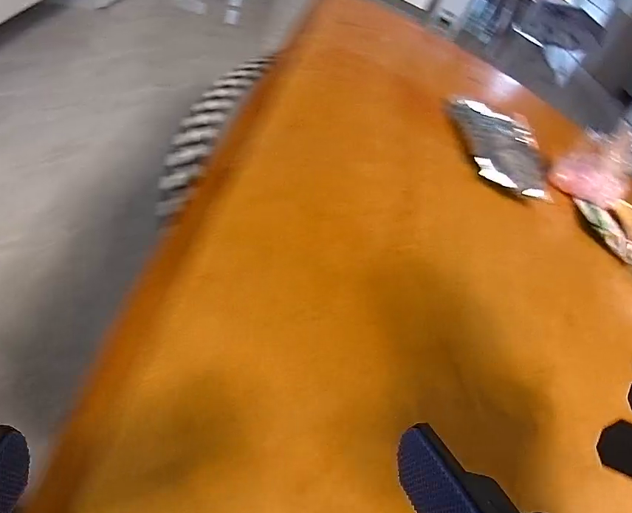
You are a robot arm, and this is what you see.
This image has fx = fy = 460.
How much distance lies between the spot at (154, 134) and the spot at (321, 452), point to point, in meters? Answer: 0.870 m
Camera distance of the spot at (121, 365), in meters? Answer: 0.170 m
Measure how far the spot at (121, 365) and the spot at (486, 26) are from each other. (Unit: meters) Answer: 3.765 m
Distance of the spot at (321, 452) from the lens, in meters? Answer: 0.182 m
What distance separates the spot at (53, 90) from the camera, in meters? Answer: 0.898 m
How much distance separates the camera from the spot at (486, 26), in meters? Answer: 3.092 m
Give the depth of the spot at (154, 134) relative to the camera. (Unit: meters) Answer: 0.905 m
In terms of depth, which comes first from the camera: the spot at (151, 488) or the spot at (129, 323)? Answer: The spot at (151, 488)
